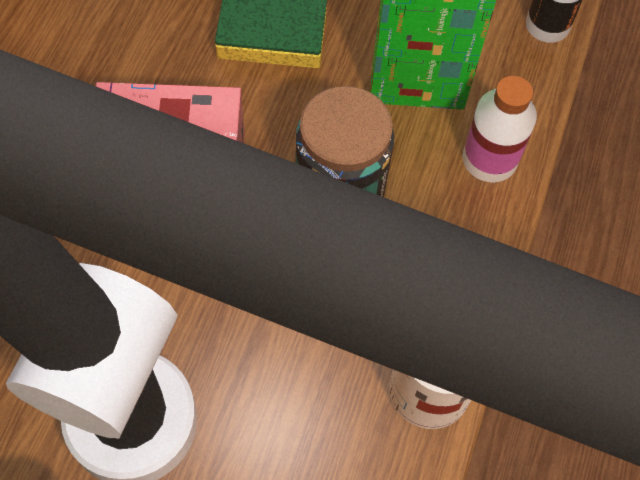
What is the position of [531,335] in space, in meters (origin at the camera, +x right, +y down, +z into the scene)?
(0.075, 0.034, 0.347)

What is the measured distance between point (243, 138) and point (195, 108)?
0.078 m

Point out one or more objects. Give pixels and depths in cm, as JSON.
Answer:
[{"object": "bottle", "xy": [500, 130], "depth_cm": 82.6}, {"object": "jar", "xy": [347, 137], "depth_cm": 78.9}]

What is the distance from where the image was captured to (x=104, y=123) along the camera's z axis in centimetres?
35.9

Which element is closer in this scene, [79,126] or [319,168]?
[79,126]

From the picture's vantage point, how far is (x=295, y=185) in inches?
14.18

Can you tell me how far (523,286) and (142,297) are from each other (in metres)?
0.322

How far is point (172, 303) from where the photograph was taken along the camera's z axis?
2.747 feet

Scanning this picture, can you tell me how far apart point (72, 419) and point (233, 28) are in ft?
1.453

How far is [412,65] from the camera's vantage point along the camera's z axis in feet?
2.859

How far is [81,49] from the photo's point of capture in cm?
94.8

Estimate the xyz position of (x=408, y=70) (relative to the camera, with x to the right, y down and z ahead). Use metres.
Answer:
(0.079, -0.152, 0.879)

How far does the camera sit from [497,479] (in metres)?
1.696

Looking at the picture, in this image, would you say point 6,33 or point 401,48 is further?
point 6,33

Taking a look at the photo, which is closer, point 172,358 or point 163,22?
point 172,358

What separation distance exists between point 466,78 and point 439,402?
314 millimetres

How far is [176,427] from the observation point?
756mm

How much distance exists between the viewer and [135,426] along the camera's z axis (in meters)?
0.705
